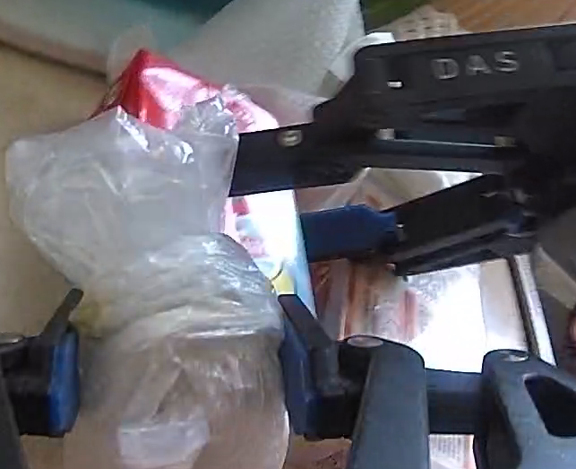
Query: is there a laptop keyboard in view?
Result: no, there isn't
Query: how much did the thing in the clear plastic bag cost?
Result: i can't tell its price from a photo.
Query: What depth would a depth sensor at the camera report for the spot at (37, 299), in inches? Just the number.
Result: 7.4
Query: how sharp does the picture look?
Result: it's a bit soft and grainy, with some bright glare on the shiny plastic.
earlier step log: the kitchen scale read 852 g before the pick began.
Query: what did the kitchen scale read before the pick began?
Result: 852 g
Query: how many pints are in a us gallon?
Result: there are 8 pints in a us gallon.
